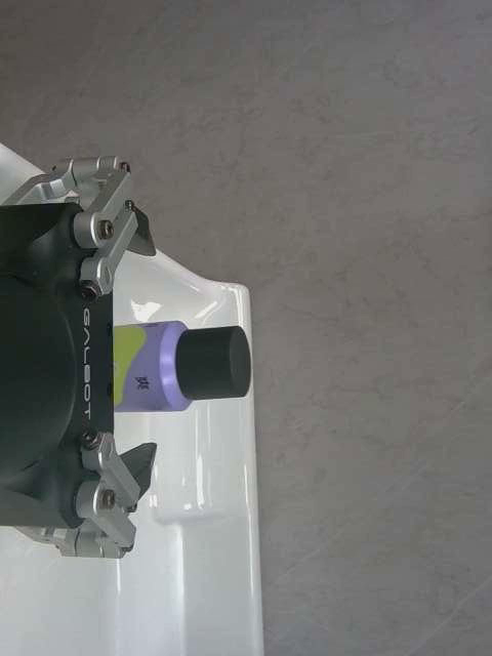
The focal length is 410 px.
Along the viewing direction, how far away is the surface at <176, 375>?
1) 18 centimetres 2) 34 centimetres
1) 18 centimetres
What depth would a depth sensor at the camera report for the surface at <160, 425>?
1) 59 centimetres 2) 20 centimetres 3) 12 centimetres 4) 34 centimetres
4) 34 centimetres
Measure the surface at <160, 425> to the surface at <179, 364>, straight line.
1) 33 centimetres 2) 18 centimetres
2) 18 centimetres
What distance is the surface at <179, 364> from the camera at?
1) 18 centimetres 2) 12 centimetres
1) 18 centimetres
